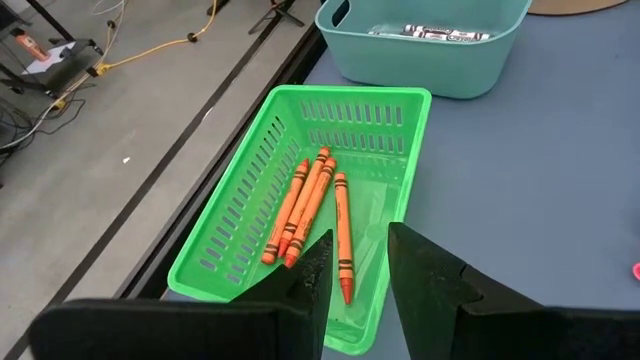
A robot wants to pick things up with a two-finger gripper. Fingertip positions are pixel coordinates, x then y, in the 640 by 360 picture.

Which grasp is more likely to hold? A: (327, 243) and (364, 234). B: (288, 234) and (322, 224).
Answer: A

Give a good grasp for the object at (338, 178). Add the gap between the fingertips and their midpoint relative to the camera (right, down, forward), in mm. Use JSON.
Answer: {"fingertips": [[323, 236], [368, 231]], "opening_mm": 30, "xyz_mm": [15, 34, 217]}

